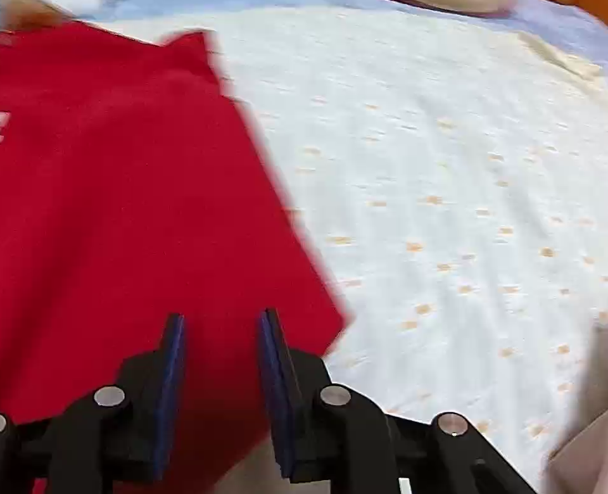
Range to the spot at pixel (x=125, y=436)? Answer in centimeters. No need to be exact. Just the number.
7
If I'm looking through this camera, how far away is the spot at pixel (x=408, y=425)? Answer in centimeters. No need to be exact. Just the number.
8
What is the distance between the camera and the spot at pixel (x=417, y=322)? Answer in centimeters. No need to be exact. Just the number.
18
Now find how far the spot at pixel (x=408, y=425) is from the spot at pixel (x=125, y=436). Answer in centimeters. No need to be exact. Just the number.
6
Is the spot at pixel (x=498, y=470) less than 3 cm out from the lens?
nope
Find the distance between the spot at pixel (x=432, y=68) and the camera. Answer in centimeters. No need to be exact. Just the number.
35
